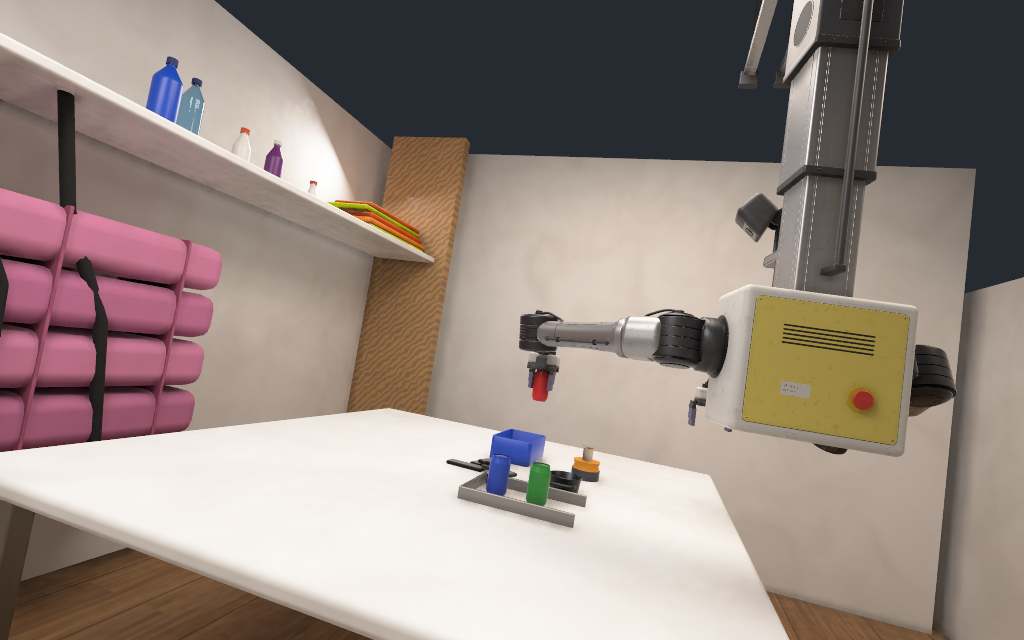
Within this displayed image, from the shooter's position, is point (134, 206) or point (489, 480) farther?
point (134, 206)

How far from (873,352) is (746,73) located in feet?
5.624

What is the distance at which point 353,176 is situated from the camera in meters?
3.342

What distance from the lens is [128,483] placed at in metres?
0.945

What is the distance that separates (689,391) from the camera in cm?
297.2

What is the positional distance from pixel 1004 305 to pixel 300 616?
3.450m

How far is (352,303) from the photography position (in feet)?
10.659

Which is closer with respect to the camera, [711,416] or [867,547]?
[711,416]

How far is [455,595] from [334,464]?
0.693 metres

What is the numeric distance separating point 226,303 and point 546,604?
7.150 feet

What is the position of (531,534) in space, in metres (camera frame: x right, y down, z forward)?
(0.040, 0.438, 1.011)

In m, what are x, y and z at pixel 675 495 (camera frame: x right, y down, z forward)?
(0.510, 0.548, 1.546)

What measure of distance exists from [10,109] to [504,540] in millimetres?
1934

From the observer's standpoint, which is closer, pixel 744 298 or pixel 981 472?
pixel 744 298

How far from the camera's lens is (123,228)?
1504mm

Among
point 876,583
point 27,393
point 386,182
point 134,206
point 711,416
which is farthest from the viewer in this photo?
point 386,182

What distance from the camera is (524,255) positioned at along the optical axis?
3369 mm

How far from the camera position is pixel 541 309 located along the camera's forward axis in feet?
10.804

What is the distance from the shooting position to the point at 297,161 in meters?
2.850

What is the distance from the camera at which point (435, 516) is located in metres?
1.028

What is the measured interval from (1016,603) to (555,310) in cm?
252.4

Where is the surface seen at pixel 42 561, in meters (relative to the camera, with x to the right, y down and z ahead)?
(-1.656, 0.852, 1.747)

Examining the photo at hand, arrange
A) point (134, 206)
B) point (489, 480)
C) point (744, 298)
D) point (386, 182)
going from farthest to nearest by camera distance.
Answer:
point (386, 182)
point (134, 206)
point (489, 480)
point (744, 298)
